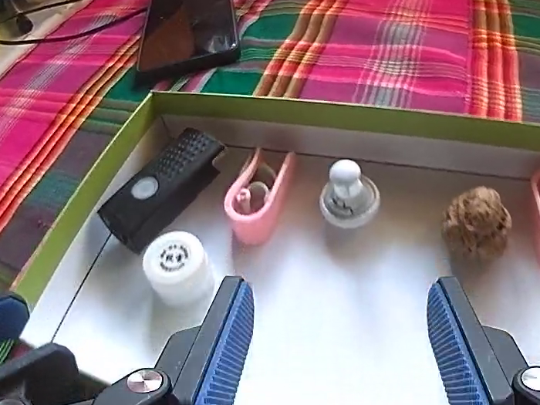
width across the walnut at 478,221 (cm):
2.7
